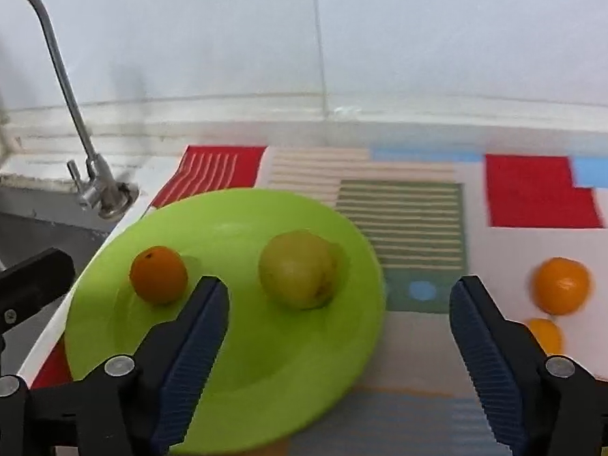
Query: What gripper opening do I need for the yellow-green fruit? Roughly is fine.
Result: 0.05 m
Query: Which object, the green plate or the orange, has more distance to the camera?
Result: the orange
